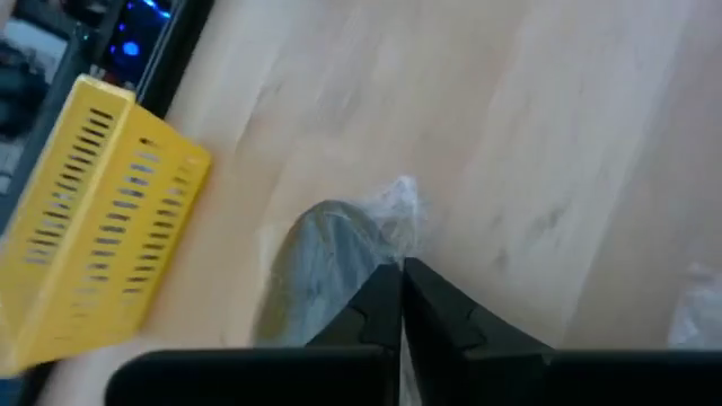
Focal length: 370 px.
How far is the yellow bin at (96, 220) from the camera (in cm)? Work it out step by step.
Physical span ≈ 14.1 cm
Edge pixels: (35, 363), (148, 111)
Span in the image = √((148 - 35)² + (363 - 111)²) = 276 px
Distance from the camera = focal length · physical span / span in the image = 370 · 14.1 / 276 = 18.9 cm
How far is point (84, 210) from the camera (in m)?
0.18
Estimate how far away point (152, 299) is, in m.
0.23
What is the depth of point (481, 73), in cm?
14.0
